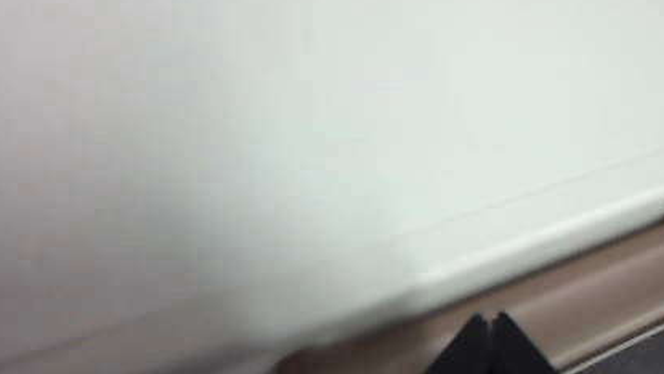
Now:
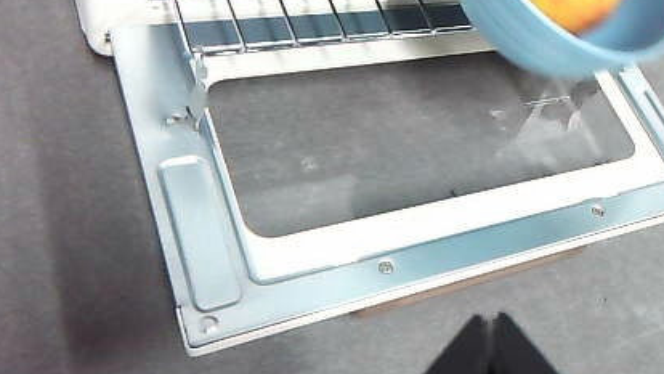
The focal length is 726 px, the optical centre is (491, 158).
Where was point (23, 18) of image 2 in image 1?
out of view
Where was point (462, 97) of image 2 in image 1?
out of view
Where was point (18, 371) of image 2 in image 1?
out of view
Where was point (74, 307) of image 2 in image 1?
out of view
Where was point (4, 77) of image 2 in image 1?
out of view
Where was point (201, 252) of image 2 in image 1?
out of view
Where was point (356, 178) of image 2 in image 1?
out of view
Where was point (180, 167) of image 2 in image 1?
out of view
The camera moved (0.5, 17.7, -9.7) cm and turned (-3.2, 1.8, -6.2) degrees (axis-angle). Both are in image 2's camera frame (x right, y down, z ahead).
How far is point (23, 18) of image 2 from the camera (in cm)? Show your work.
Match in image 1: out of view, so can't triangulate
Estimated depth ≈ 37.4 cm
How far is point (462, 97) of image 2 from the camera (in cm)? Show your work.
Match in image 1: out of view, so can't triangulate
Estimated depth ≈ 45.3 cm
